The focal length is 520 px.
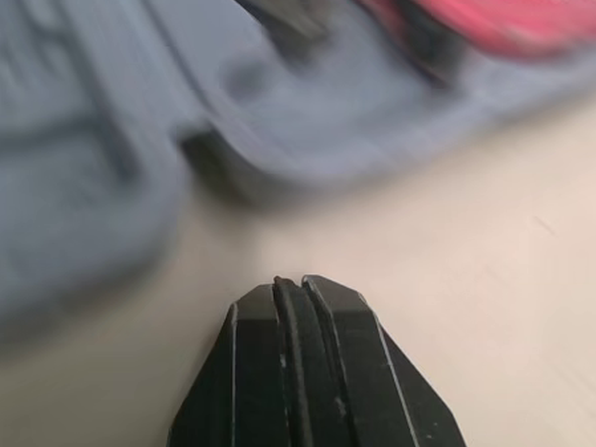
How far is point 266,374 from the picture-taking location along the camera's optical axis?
65mm

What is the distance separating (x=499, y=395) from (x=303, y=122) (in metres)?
0.06

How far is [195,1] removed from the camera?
0.325 ft

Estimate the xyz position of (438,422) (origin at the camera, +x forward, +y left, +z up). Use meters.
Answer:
(0.062, -0.017, -0.024)

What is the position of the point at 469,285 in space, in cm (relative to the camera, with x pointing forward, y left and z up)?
(10.3, -3.3, -1.2)

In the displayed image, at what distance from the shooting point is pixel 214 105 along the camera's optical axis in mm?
90

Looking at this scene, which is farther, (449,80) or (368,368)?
(449,80)

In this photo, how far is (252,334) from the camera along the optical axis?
0.237 feet

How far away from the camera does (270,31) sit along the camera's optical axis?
0.350ft

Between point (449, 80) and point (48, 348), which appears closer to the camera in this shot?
point (48, 348)

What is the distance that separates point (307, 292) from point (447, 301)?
32 millimetres

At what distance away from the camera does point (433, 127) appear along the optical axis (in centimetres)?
10.6

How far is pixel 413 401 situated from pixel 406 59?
7.7 centimetres

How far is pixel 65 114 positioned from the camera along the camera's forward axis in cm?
9.2

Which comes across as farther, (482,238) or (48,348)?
(482,238)

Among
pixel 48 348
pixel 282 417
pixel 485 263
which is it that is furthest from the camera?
pixel 485 263

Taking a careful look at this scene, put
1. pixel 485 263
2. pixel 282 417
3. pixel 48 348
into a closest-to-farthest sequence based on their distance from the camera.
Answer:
pixel 282 417, pixel 48 348, pixel 485 263

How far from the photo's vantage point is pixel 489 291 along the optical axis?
0.338ft

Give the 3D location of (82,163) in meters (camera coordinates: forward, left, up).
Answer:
(0.088, 0.037, 0.010)

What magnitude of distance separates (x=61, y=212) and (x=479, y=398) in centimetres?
7.9

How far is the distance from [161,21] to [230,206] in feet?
0.12

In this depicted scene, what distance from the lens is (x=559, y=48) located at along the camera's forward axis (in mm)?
112
